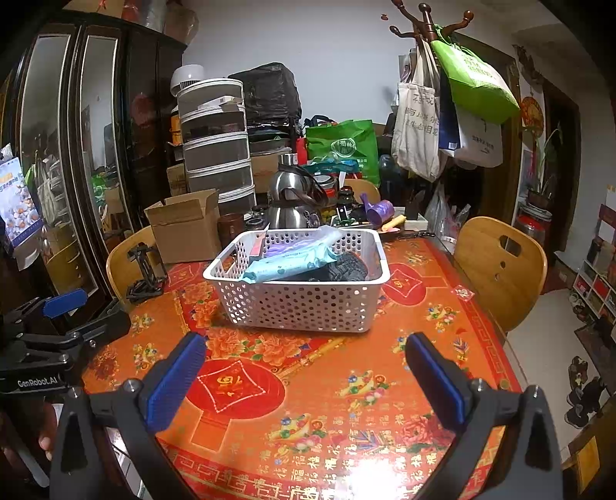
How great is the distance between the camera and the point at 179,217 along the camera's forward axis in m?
0.62

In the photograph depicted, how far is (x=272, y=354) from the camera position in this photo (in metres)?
0.38

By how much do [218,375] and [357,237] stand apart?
39.0 centimetres

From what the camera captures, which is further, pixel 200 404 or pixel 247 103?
pixel 247 103

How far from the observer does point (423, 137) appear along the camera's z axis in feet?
2.44

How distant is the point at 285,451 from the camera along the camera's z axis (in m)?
0.23

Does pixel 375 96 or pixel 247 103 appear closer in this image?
pixel 247 103

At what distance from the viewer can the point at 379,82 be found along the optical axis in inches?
46.33

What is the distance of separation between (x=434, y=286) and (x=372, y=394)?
0.32 metres

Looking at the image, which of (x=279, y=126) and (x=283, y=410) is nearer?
(x=283, y=410)

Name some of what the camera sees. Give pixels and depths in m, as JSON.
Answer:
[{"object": "red-and-orange patterned tablecloth", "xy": [308, 384], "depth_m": 0.323}, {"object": "white perforated plastic basket", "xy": [308, 304], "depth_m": 0.361}, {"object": "pale blue soft wipes pack", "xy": [285, 265], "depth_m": 0.346}]

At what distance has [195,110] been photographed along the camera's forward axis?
1.925 feet

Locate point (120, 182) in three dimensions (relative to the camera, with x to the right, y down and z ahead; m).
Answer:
(-0.871, -0.381, 0.813)

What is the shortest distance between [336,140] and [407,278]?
0.91 m

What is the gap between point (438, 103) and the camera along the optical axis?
24.65 inches

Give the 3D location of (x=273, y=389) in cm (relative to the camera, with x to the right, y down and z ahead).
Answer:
(-4.8, 19.0, 31.7)

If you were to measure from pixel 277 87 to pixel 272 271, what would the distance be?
3.597 ft

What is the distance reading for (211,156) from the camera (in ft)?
2.20
